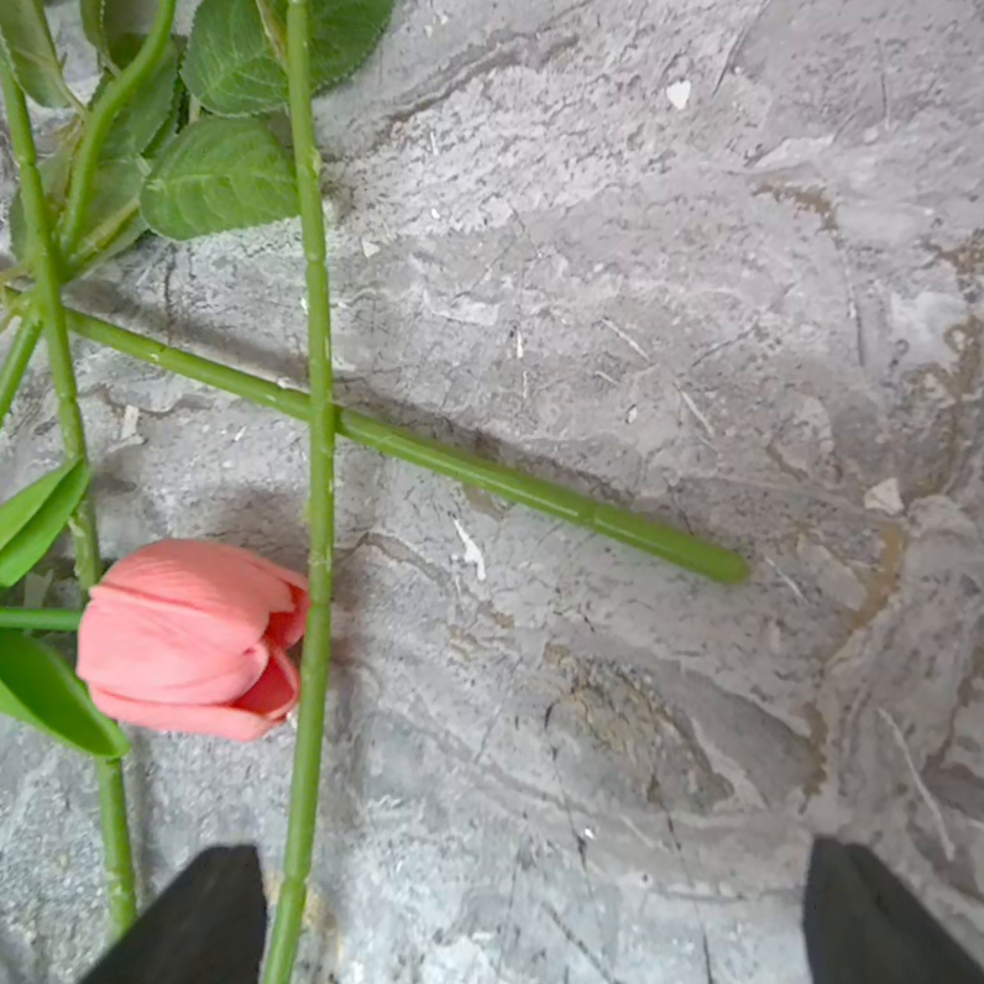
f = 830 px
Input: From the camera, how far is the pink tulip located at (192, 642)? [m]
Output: The camera depth at the pink tulip located at (192, 642) is 0.160 metres.
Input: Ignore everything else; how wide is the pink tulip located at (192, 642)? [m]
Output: A gripper closing on the pink tulip located at (192, 642) needs an opening of about 0.042 metres.
